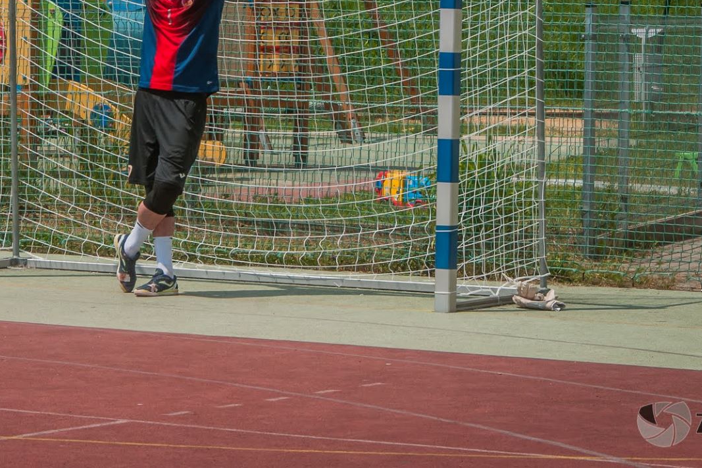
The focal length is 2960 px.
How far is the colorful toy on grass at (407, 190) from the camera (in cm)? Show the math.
Opposite edges: (373, 182), (431, 189)
Actual span ≈ 36.3 cm
Span in pixels = sqrt((431 - 373)^2 + (189 - 182)^2) = 58 px
Depth = focal length * actual span / span in pixels = 2960 * 36.3 / 58 = 1852.6 cm
